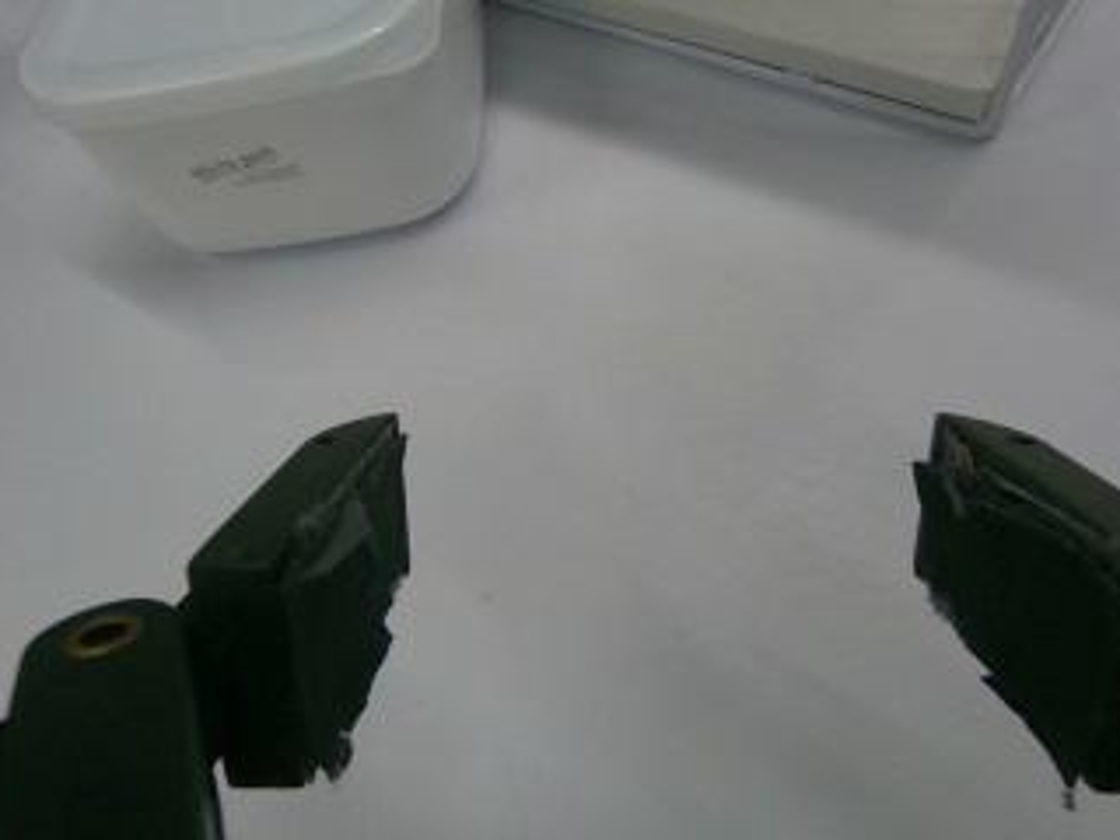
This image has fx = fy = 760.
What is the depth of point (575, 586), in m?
0.17
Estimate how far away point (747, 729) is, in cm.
14.7
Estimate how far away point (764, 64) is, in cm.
23.5
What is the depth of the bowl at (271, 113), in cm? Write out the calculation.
True span: about 10.5 cm
Edge pixels: (61, 126), (481, 126)
Span in pixels = 481 - 61 = 420 px
Depth = focal length * true span / span in pixels = 760 * 10.5 / 420 = 19.0 cm
